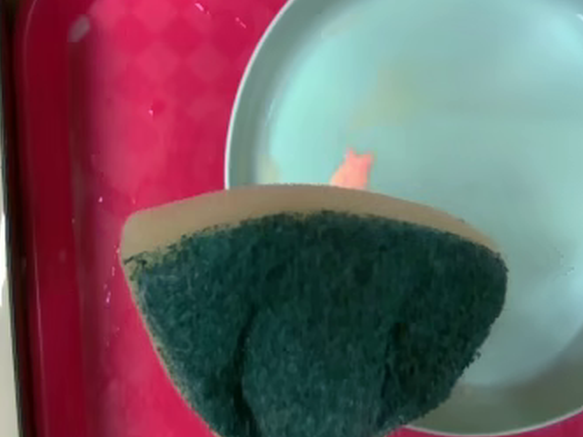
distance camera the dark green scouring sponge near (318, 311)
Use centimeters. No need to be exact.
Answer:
7 cm.
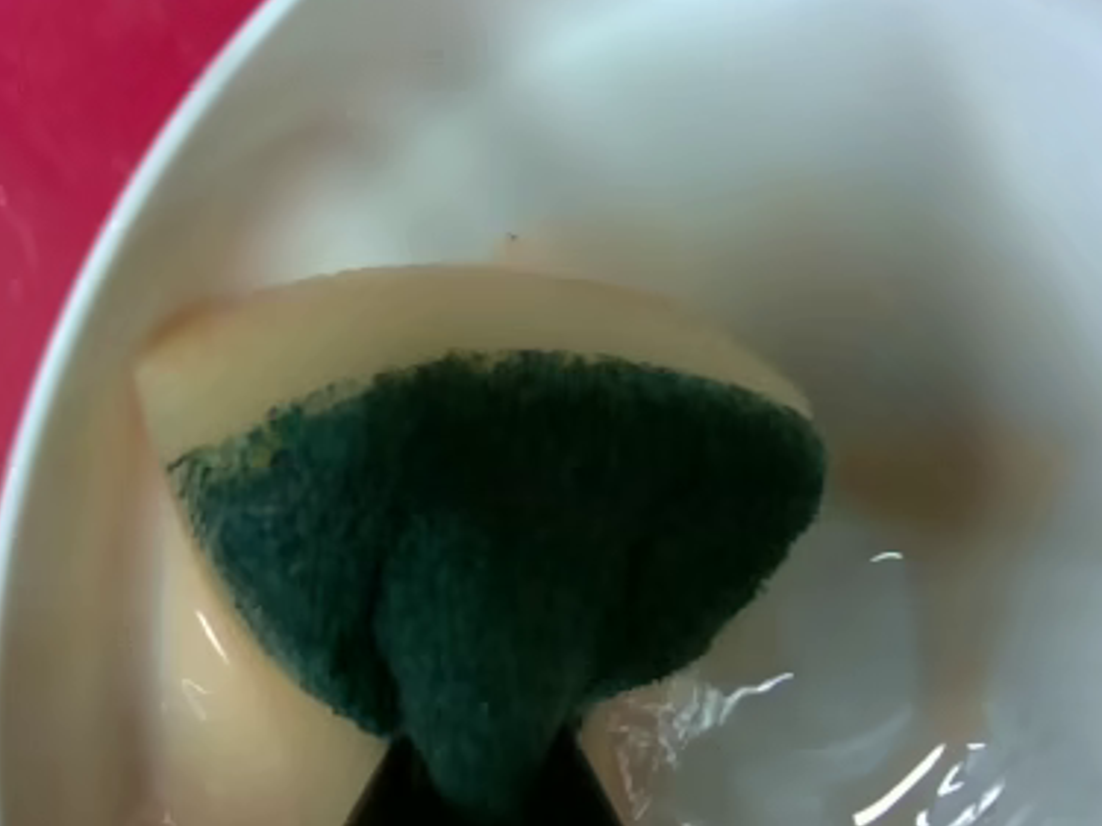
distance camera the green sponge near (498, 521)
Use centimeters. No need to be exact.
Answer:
8 cm.
